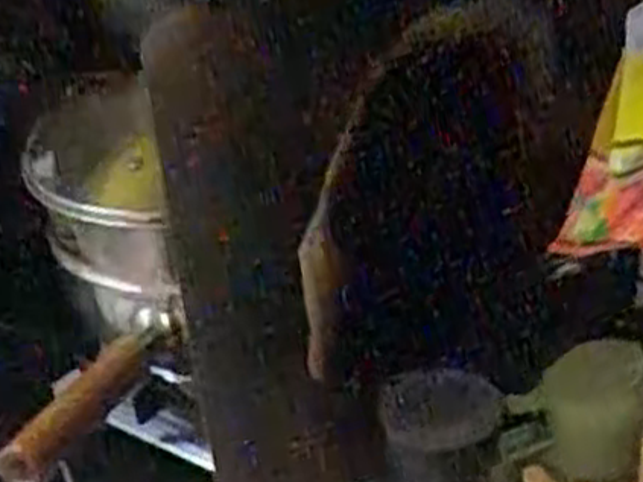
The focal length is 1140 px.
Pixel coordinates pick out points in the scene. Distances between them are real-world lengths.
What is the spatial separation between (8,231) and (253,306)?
172mm

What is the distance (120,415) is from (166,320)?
12.9cm

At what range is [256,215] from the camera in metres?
0.675

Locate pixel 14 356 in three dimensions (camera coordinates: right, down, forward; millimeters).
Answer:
(-234, 89, 882)

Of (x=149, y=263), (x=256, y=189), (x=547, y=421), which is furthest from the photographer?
(x=149, y=263)

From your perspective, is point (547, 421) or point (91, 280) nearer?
point (547, 421)

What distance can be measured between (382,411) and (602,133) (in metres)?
0.385

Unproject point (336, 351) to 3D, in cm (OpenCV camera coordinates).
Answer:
(1.1, 7.7, 79.1)

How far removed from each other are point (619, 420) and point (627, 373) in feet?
0.084

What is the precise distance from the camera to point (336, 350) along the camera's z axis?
789 millimetres

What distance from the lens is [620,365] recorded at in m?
0.552

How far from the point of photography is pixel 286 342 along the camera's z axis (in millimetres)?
781

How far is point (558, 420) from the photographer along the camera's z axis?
0.575 m

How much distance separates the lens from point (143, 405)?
2.736ft

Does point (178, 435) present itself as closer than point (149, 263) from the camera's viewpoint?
No

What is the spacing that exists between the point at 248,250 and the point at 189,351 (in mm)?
117

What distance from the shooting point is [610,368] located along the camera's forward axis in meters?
0.558

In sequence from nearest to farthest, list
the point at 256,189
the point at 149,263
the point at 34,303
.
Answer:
the point at 256,189
the point at 149,263
the point at 34,303

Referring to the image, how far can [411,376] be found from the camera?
2.680 ft

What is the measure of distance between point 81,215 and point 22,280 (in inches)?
4.73

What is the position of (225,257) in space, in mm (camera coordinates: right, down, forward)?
(-59, 11, 716)

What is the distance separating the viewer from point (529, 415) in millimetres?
586

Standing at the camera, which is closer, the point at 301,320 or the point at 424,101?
the point at 424,101
